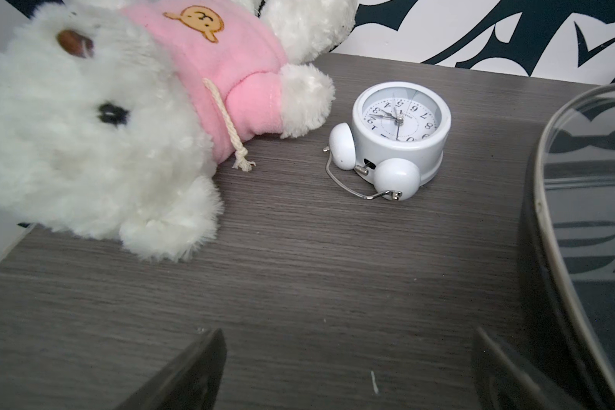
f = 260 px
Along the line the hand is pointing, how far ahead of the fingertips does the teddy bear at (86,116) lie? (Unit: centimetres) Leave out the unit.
6.9
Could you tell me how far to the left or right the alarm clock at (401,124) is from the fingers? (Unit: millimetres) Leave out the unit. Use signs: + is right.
48
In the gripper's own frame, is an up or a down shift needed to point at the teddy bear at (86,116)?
up
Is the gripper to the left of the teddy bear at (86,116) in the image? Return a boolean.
false
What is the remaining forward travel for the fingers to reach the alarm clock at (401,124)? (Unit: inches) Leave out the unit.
6.0
